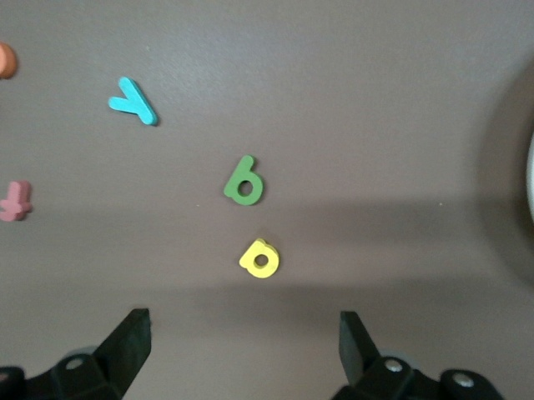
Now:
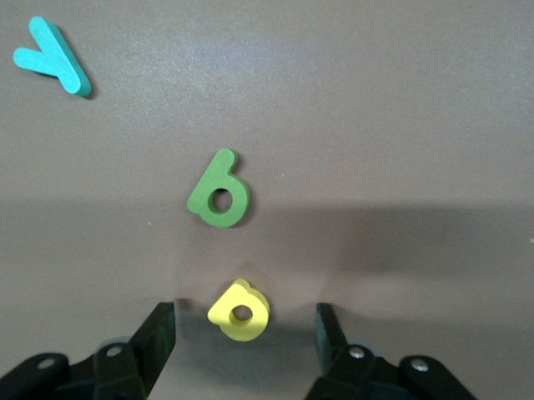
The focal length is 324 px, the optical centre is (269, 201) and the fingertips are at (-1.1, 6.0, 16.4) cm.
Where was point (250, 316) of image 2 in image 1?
[266, 261]
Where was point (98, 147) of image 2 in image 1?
[163, 157]
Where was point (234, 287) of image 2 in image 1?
[256, 244]
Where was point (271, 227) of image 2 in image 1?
[278, 205]
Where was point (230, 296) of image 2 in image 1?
[253, 249]
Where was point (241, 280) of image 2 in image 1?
[260, 239]
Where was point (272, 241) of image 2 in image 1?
[279, 212]
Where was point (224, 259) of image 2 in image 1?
[248, 225]
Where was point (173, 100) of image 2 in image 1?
[211, 124]
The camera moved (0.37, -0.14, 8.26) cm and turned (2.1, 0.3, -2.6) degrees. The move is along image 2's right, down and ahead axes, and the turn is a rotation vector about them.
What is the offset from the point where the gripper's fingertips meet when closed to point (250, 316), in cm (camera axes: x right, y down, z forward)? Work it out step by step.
Same point in image 1: (266, 261)
Lens distortion: small
Without the rotation = (266, 261) rotated by (-2.1, -0.3, 2.6) degrees = (261, 273)
Disparity in y = 273 - 316 = -43 px
Pixels from centre = 273 - 201 = 72 px
Depth = (focal length * move down - pixels from centre * move ahead) / disparity = (324 * (-0.14) - 72 * 8.26) / (-43) = (-45.36 - 594.72) / (-43) = -640.08 / (-43) = 14.9 cm
Right of the camera = (x - centre x) * depth / focal length = (250 - 269) * 14.9 / 324 = -0.9 cm
Down from the camera = (y - centre y) * depth / focal length = (316 - 201) * 14.9 / 324 = 5.3 cm
Offset = (right, down, depth) - fingertips = (-0.9, 5.3, 14.9) - (-1.1, 6.0, 16.4) = (0.2, -0.7, -1.5) cm
Between the fingers? yes
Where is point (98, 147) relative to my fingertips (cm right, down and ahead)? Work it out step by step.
Same point in image 1: (163, 157)
Lens distortion: small
Without the rotation = (163, 157) rotated by (-2.1, -0.3, 2.6) degrees = (163, 164)
Disparity in x = 163 - 98 = 65 px
Pixels from centre = 163 - 269 = -106 px
Depth = (focal length * move right - pixels from centre * move ahead) / disparity = (324 * 0.37 - (-106) * 8.26) / 65 = (119.88 - (-875.56)) / 65 = 995.44 / 65 = 15.3 cm
Right of the camera = (x - centre x) * depth / focal length = (98 - 269) * 15.3 / 324 = -8.1 cm
Down from the camera = (y - centre y) * depth / focal length = (147 - 201) * 15.3 / 324 = -2.6 cm
Offset = (right, down, depth) - fingertips = (-8.1, -2.6, 15.3) - (-1.1, 6.0, 16.4) = (-7.0, -8.6, -1.1) cm
Between the fingers? no
